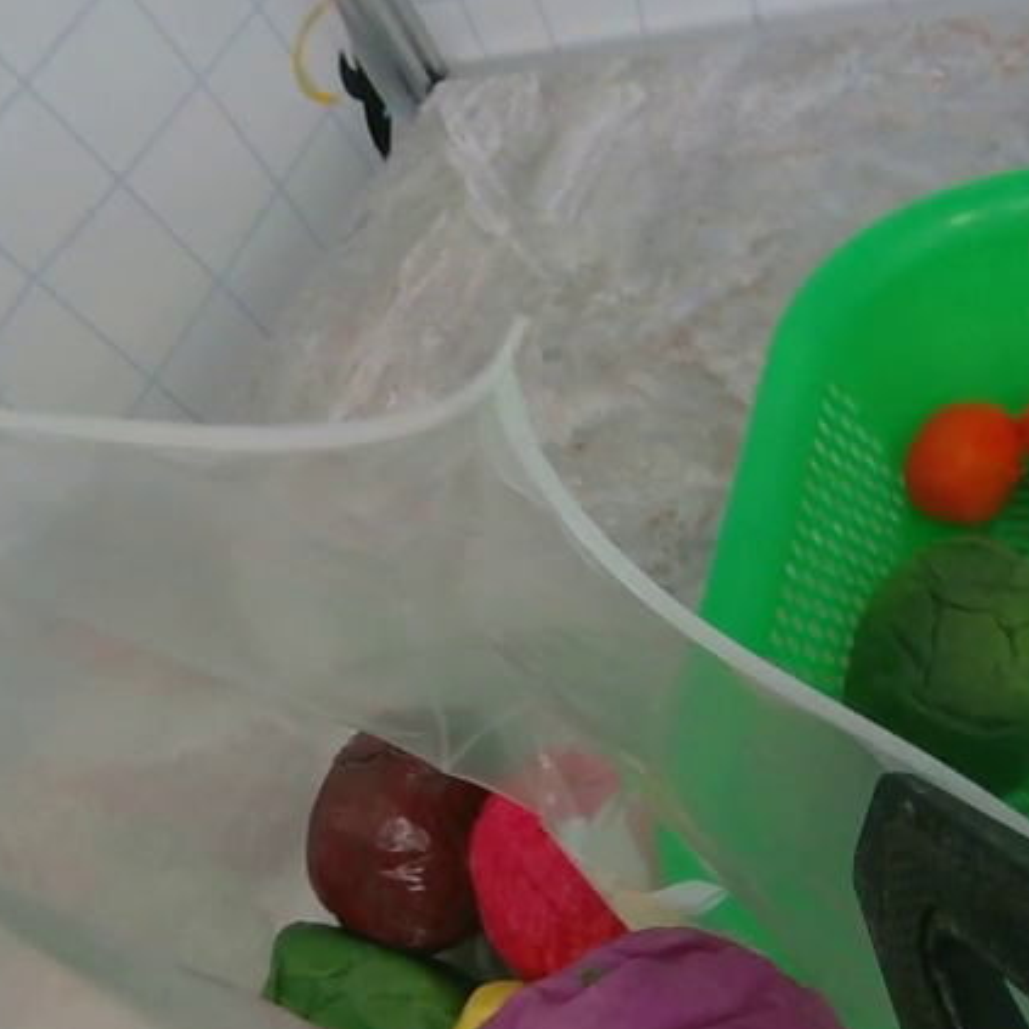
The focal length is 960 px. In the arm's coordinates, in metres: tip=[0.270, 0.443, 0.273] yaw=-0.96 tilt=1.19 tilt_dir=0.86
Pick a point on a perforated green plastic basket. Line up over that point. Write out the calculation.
Perforated green plastic basket: at (996, 288)
Spot straight below the gripper: (701, 997)
Offset right in the image ≈ 0.112 m
Offset up in the image ≈ 0.206 m
Image right, in the arm's axes = (cos(yaw), sin(yaw)) = (cos(-0.96), sin(-0.96)) = (0.574, -0.819)
Image up, in the arm's axes = (-sin(yaw), cos(yaw)) = (0.819, 0.574)
Move = offset right × image right + offset up × image up = 0.112 × (0.574, -0.819) + 0.206 × (0.819, 0.574) = (0.233, 0.027) m
Goal = tip + move = (0.270, 0.443) + (0.233, 0.027) = (0.503, 0.470) m
Distance to move = √(0.233² + 0.027²) = 0.235 m
Already lined up (within 0.02 m)? 0.235 ≥ 0.02, so no
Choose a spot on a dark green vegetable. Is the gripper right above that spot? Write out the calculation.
Dark green vegetable: at (964, 645)
Spot straight below the gripper: (701, 997)
Offset right in the image ≈ 0.064 m
Offset up in the image ≈ 0.097 m
Image right, in the arm's axes = (cos(yaw), sin(yaw)) = (cos(-0.96), sin(-0.96)) = (0.574, -0.819)
Image up, in the arm's axes = (-sin(yaw), cos(yaw)) = (0.819, 0.574)
Move = offset right × image right + offset up × image up = 0.064 × (0.574, -0.819) + 0.097 × (0.819, 0.574) = (0.116, 0.003) m
Goal = tip + move = (0.270, 0.443) + (0.116, 0.003) = (0.386, 0.446) m
Distance to move = √(0.116² + 0.003²) = 0.116 m
Lined up (within 0.02 m)? 0.116 ≥ 0.02, so no
